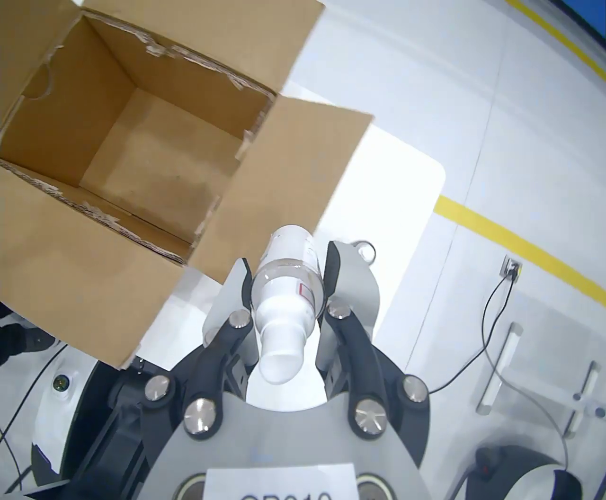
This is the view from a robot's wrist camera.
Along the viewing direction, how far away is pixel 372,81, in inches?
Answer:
45.3 inches
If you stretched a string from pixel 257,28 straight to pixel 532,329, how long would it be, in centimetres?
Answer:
166.6 centimetres
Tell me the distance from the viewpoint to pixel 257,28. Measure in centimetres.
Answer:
26.5 centimetres
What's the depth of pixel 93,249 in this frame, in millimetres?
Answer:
250 millimetres
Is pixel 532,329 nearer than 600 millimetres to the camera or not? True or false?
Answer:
false
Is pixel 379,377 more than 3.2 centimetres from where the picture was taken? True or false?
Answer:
true
